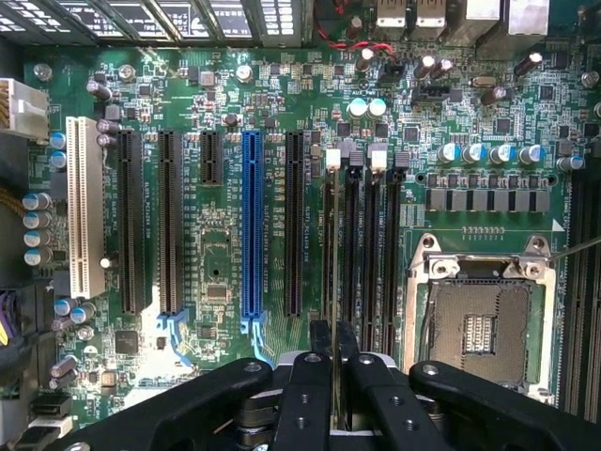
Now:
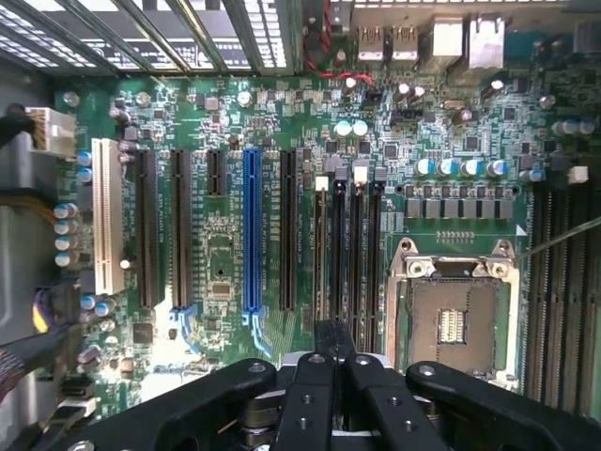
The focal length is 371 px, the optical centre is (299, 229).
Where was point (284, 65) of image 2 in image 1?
[290, 32]
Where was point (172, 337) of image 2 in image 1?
[160, 347]
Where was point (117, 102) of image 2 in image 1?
[97, 76]
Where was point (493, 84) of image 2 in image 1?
[531, 56]
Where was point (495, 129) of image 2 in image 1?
[530, 110]
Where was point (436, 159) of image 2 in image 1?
[462, 144]
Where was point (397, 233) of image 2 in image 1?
[418, 228]
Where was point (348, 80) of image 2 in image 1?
[365, 51]
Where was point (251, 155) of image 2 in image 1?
[251, 137]
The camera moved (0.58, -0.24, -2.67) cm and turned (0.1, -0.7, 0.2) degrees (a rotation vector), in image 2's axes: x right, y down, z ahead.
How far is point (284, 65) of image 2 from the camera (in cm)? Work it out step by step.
Same point in image 1: (290, 32)
Lens distortion: small
Without the rotation = (290, 32) rotated by (-0.1, 0.7, -0.2) degrees = (294, 33)
Shift in y = 33 - 65 = -32 px
Pixels from centre = 33 - 229 = -196 px
Depth = (focal length × move down - pixels from centre × move ahead) / shift = (371 × (-0.24) - (-196) × (-2.67)) / (-32) = (-89.04 - 523.32) / (-32) = -612.36 / (-32) = 19.1 cm
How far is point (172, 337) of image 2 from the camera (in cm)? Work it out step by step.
Same point in image 1: (160, 347)
Lens distortion: small
Without the rotation = (160, 347) rotated by (-0.1, 0.7, -0.2) degrees = (165, 348)
Shift in y = 348 - 337 = 11 px
Pixels from centre = 348 - 229 = 119 px
Depth = (focal length × move down - pixels from centre × move ahead) / shift = (371 × (-0.24) - 119 × (-2.67)) / 11 = (-89.04 - (-317.73)) / 11 = 228.69 / 11 = 20.8 cm
